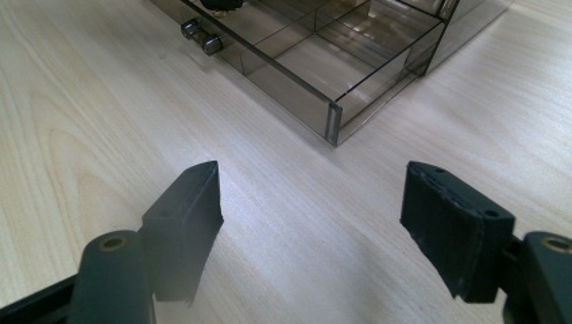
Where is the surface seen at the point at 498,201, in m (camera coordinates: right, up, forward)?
(0.100, -0.018, 0.136)

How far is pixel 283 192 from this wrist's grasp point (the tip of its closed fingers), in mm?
29

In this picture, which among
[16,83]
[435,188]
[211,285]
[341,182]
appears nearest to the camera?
[435,188]

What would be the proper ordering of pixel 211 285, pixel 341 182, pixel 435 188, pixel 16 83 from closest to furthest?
pixel 435 188 → pixel 211 285 → pixel 341 182 → pixel 16 83

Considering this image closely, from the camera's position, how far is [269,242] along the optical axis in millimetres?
126

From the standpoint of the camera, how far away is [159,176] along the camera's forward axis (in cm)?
14.4

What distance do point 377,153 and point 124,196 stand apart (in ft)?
0.415

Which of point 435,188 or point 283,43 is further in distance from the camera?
point 283,43

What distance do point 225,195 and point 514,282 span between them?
0.109 m

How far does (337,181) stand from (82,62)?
0.186 m

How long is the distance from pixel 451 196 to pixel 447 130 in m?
0.102

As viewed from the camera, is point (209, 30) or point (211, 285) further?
point (209, 30)

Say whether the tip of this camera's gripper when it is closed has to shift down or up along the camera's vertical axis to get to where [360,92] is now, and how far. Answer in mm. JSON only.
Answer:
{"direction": "up", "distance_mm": 44}

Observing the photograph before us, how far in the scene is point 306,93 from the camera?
0.463 feet

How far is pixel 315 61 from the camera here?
0.640 ft

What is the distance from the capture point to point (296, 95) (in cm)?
15.0

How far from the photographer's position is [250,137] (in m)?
0.158

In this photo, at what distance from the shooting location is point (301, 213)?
13.3cm

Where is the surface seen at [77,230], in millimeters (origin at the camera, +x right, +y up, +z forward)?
(-92, -30, 128)

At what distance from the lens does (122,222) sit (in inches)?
5.14

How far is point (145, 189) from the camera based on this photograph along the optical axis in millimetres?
140

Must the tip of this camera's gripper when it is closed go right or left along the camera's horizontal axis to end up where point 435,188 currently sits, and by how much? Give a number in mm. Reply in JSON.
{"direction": "right", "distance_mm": 32}

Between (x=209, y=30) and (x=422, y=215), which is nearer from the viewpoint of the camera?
(x=422, y=215)

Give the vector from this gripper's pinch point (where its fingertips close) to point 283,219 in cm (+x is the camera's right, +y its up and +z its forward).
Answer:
(-0.9, -1.7, 1.9)

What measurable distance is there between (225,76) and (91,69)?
0.297 feet

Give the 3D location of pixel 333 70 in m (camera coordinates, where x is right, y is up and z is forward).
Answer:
(0.032, 0.060, 0.190)

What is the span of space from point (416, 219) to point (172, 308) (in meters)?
0.091
